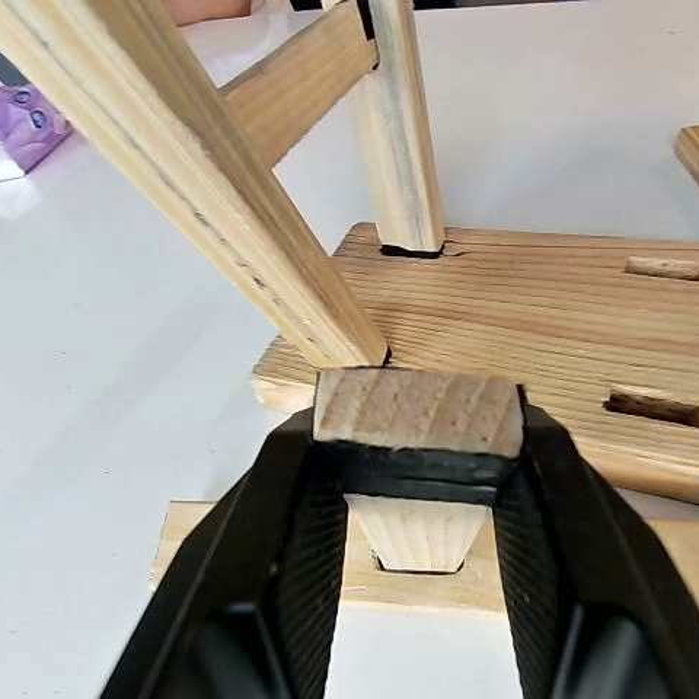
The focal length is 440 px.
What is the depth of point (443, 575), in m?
0.148
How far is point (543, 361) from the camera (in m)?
0.194
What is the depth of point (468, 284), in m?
0.234
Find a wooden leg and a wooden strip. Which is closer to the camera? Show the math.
Wooden leg: pixel (386, 101), depth ≈ 21.3 cm
Wooden strip: pixel (283, 95), depth ≈ 14.6 cm
Depths: 14.6 < 21.3
Answer: wooden strip
